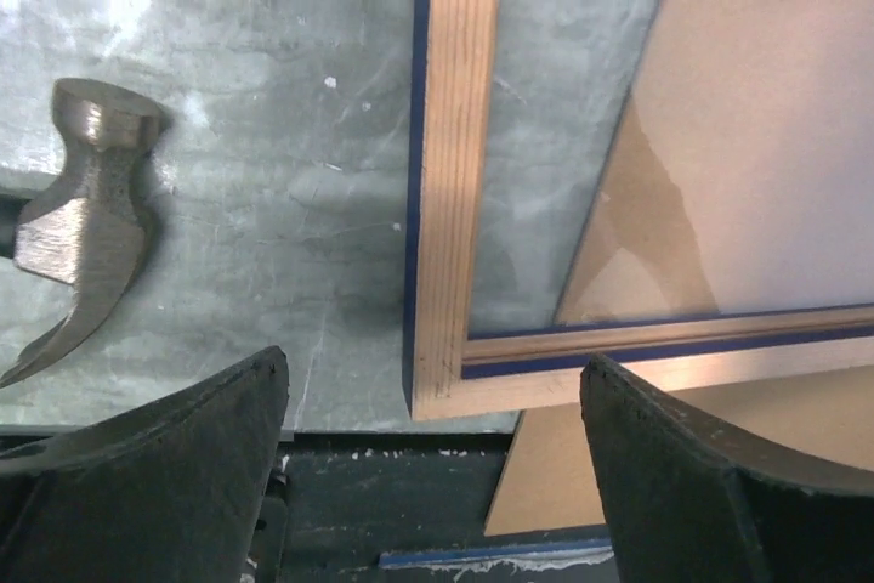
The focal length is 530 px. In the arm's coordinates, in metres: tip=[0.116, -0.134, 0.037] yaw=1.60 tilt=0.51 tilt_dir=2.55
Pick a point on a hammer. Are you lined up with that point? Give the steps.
Hammer: pixel (68, 233)
Going straight down, the gripper lands at: (429, 347)
Gap right in the image ≈ -0.084 m
Gap up in the image ≈ 0.040 m
Image right, in the arm's axes = (cos(yaw), sin(yaw)) = (cos(1.60), sin(1.60)) = (-0.029, 1.000)
Image up, in the arm's axes = (-sin(yaw), cos(yaw)) = (-1.000, -0.029)
Move = gap right × image right + gap up × image up = -0.084 × (-0.029, 1.000) + 0.040 × (-1.000, -0.029) = (-0.038, -0.085) m
New position = tip + move = (0.116, -0.134) + (-0.038, -0.085) = (0.078, -0.219) m
Distance to move = √((-0.038)² + (-0.085)²) = 0.093 m
Lined up (within 0.02 m)? 0.093 ≥ 0.02, so no
